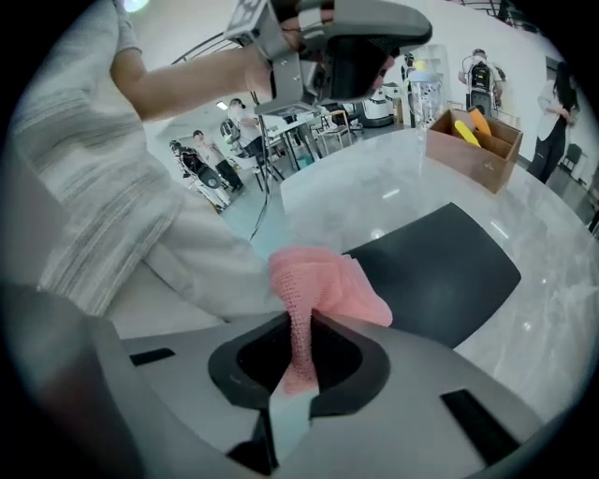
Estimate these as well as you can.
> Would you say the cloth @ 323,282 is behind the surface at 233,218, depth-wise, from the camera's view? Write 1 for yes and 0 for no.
0
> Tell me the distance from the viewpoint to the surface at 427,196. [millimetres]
197 millimetres.
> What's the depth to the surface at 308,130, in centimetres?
188.3 centimetres.
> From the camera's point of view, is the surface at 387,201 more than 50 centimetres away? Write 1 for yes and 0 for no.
0
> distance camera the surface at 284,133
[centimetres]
168.0 centimetres.
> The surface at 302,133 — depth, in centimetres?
194.6 centimetres.
